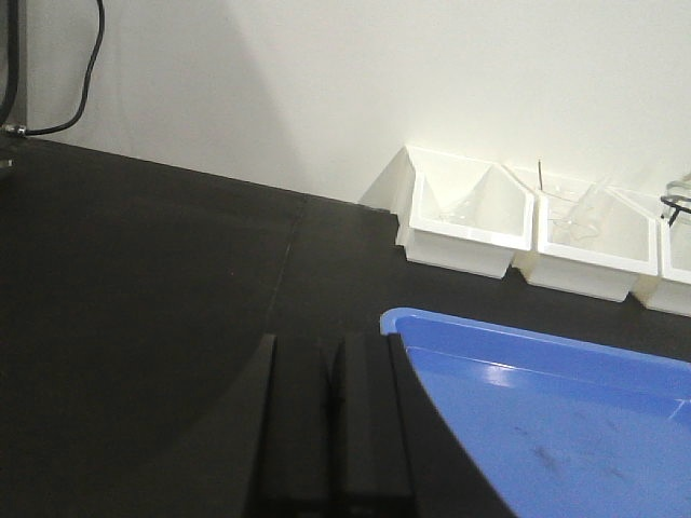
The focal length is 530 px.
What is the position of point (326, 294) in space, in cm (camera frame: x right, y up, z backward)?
(-0.6, -6.0, -56.3)

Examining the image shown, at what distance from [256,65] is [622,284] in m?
0.592

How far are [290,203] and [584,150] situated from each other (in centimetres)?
47.1

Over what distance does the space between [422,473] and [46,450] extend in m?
0.316

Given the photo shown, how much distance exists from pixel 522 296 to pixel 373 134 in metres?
0.340

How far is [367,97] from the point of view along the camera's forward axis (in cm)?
81.9

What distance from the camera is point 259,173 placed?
0.860 metres

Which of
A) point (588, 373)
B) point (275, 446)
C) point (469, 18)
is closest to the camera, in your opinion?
point (275, 446)

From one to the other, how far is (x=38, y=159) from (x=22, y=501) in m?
0.590

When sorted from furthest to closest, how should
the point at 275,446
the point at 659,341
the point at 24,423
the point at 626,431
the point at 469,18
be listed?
1. the point at 469,18
2. the point at 659,341
3. the point at 626,431
4. the point at 24,423
5. the point at 275,446

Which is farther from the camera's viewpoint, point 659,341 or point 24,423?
point 659,341

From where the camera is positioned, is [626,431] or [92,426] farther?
[626,431]

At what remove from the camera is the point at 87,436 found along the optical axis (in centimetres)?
33.2

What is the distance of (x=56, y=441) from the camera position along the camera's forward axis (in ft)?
1.062

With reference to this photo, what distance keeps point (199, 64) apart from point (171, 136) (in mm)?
120

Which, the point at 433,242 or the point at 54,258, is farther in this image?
the point at 433,242

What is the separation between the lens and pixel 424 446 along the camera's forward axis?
80 millimetres

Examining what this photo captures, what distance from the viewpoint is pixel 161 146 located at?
2.769 feet

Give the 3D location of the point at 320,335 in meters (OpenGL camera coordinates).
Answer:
(-0.011, -0.090, -0.489)

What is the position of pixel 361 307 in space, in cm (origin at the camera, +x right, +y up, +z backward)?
(3.0, -7.2, -55.2)

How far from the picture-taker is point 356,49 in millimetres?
794

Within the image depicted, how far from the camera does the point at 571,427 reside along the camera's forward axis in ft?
1.406

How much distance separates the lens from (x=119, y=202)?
67.5cm
